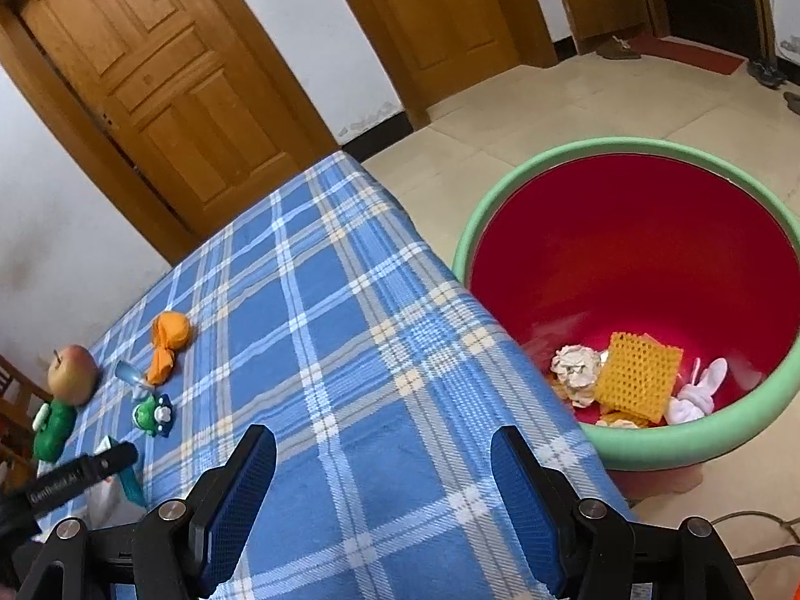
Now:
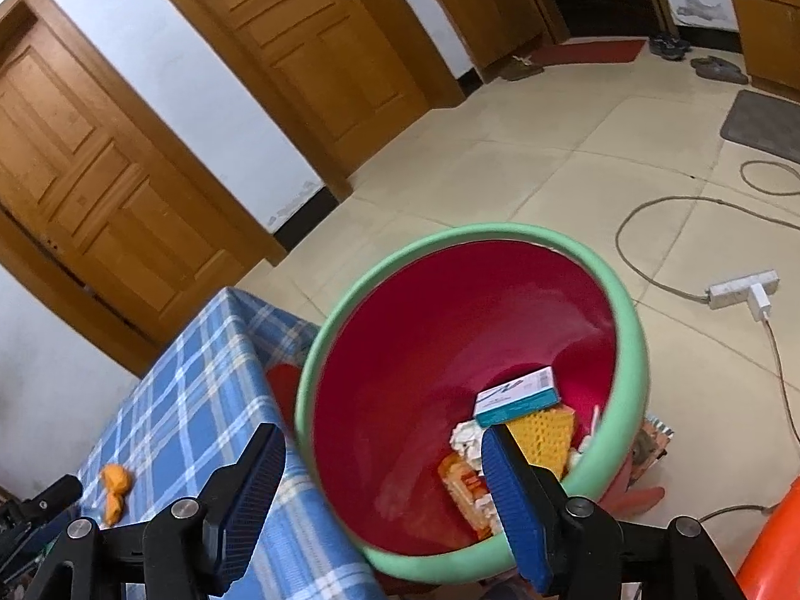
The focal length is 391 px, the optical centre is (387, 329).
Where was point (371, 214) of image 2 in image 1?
[448, 147]
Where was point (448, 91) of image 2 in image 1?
[542, 51]
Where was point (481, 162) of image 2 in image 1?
[569, 124]
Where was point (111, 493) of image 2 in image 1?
[161, 348]
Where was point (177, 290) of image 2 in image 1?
[228, 183]
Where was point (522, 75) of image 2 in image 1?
[618, 57]
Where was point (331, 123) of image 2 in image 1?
[420, 53]
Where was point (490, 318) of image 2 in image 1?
[634, 240]
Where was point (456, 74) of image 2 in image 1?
[553, 37]
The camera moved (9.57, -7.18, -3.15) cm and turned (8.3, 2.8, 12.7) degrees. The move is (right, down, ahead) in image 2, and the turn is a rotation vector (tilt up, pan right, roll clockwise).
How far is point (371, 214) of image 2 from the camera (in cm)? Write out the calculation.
Match in image 1: (448, 147)
Lens distortion: too large to triangulate
Depth by eye ~ 160.7 cm
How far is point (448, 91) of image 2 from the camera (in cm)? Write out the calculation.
Match in image 1: (542, 51)
Lens distortion: too large to triangulate
Depth by eye ~ 187.5 cm
